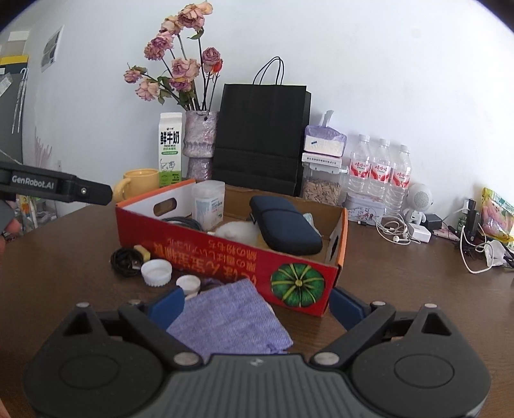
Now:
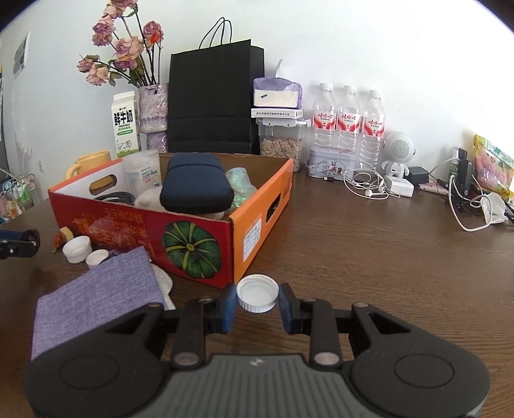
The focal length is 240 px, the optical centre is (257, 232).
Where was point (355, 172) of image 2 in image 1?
[384, 219]
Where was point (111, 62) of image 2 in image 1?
[160, 78]
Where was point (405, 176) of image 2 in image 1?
[422, 223]
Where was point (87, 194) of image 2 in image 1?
[153, 215]
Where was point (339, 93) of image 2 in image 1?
[374, 144]
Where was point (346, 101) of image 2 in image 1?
[380, 153]
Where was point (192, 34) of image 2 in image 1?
[242, 66]
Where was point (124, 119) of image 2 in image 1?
[171, 139]
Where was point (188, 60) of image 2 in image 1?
[241, 93]
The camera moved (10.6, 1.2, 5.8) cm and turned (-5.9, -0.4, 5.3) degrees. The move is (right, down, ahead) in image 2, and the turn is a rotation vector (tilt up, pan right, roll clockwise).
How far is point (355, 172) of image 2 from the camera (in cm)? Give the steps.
Same point in image 1: (384, 219)
Lens distortion: too large to triangulate
Depth ~ 51.1 cm
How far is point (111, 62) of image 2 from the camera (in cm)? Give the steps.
Same point in image 1: (160, 78)
Lens distortion: too large to triangulate
Depth ~ 49.8 cm
